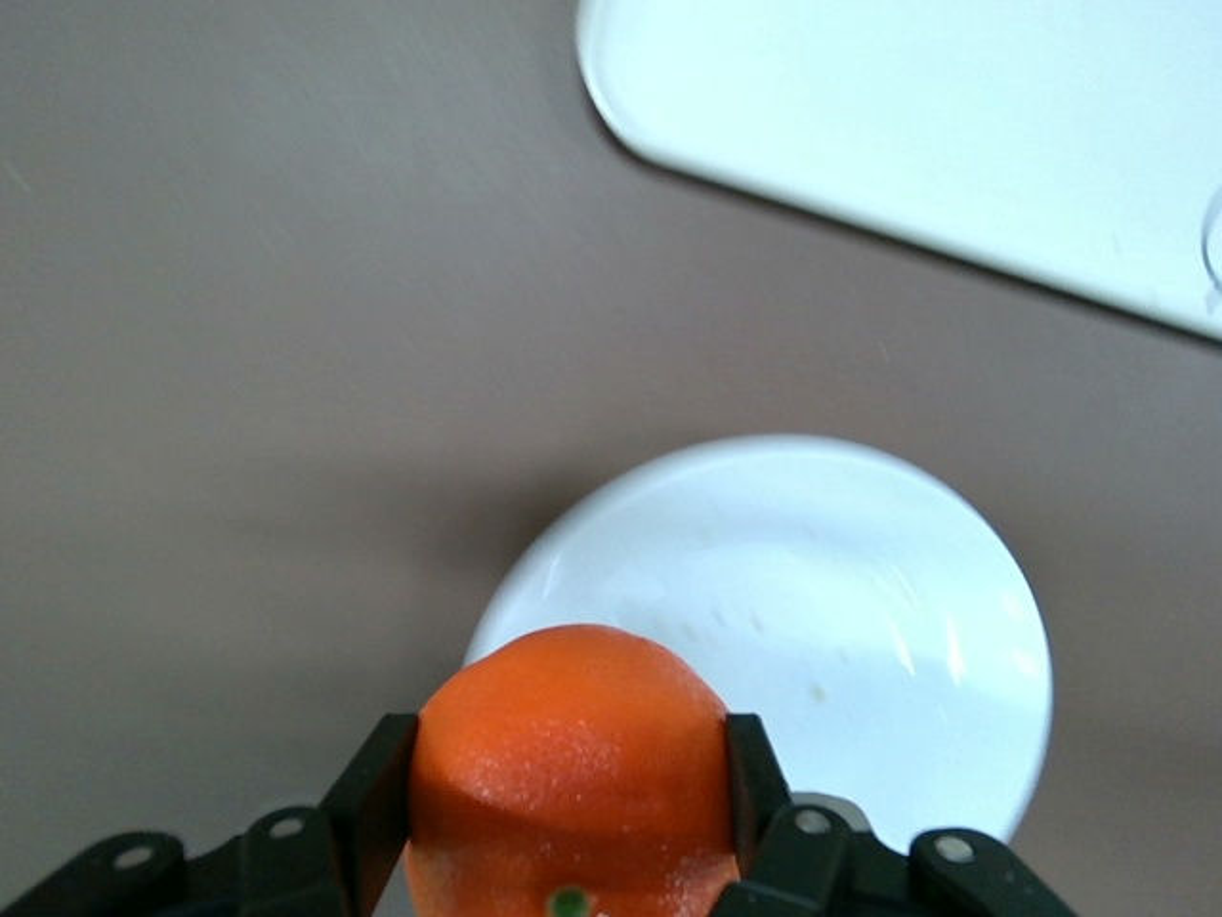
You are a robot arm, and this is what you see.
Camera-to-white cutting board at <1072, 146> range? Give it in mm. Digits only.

272

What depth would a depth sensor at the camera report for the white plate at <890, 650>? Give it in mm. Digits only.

301

